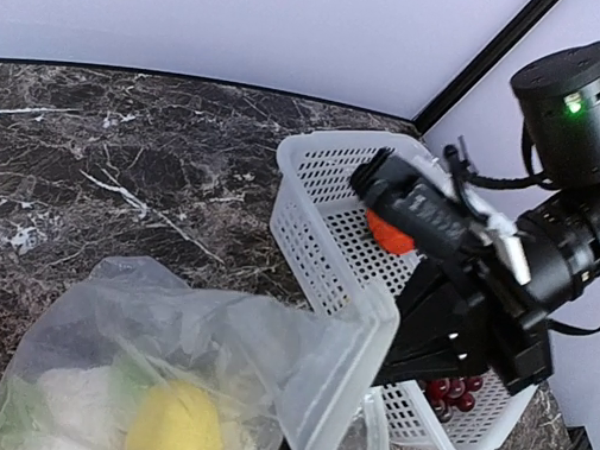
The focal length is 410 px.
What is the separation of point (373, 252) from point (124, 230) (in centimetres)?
30.2

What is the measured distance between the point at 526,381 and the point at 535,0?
77.0 centimetres

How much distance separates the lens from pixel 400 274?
515mm

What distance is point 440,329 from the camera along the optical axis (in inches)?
7.33

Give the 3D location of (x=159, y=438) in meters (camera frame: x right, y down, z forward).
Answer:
(-0.079, 0.120, 0.199)

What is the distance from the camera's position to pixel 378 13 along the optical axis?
22.67 inches

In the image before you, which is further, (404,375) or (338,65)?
(338,65)

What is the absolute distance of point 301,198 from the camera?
13.69 inches

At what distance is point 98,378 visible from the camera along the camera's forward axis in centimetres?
21.4

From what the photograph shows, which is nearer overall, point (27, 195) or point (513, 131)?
point (27, 195)

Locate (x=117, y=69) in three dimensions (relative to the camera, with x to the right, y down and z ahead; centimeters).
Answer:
(-24.0, -20.5, 47.3)

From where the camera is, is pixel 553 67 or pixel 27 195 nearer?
pixel 553 67

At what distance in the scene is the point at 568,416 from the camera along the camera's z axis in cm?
61.1

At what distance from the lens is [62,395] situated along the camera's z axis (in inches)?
7.75

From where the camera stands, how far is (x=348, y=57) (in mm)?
639

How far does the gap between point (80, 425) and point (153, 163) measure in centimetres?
28.9

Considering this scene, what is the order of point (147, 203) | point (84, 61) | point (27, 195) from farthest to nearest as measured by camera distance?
point (84, 61)
point (147, 203)
point (27, 195)

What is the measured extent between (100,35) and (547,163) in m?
0.505

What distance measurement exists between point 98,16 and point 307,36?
305 millimetres

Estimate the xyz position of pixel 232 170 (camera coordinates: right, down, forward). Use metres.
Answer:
(-0.079, -0.064, 0.468)

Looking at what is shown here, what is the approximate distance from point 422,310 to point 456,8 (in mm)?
627

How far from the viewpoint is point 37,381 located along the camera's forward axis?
201 mm

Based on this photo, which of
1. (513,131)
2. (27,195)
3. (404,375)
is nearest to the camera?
(404,375)
